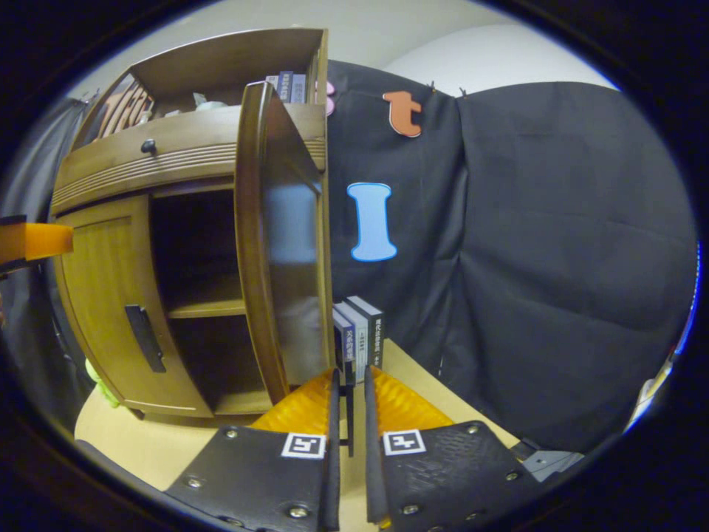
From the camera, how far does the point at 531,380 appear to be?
583 mm

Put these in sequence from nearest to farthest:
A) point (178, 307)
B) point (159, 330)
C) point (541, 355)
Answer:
1. point (159, 330)
2. point (178, 307)
3. point (541, 355)

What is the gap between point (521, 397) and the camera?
23.58 inches

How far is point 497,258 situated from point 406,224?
1.235 feet

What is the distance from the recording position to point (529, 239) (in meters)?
0.656

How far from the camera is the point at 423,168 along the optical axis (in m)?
0.841

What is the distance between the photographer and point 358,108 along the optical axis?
28.68 inches

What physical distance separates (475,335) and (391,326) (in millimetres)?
369

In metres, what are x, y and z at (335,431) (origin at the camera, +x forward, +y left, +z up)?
(0.075, 0.007, -0.076)

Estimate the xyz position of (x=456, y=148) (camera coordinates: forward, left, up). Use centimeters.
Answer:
(85.2, -44.4, 58.1)

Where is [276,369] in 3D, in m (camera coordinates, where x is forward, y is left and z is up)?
(0.117, 0.043, -0.066)

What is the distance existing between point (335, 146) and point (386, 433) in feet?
2.782

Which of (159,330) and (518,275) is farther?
(518,275)

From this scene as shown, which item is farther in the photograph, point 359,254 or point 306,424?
point 359,254

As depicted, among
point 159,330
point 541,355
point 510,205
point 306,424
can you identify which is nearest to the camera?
point 306,424

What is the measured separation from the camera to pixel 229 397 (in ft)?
1.166

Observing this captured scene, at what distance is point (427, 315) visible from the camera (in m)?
0.937

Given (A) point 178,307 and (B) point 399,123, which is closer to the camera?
(A) point 178,307

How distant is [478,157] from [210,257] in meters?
1.076

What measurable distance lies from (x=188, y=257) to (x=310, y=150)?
0.500 m

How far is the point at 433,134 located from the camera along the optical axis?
0.845 meters

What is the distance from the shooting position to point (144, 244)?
0.236 metres
